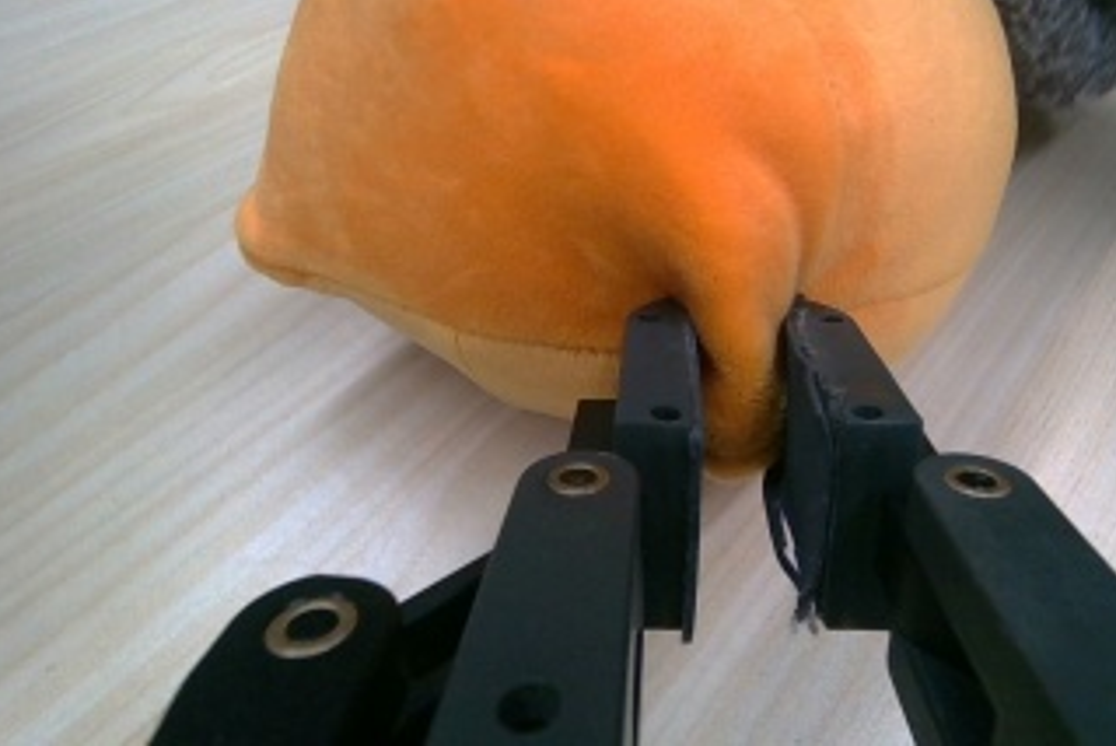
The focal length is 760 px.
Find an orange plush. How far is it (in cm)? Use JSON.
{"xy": [624, 106], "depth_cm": 8.3}
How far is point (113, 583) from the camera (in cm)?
13.7
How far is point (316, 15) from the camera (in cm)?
9.3
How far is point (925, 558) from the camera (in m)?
0.064
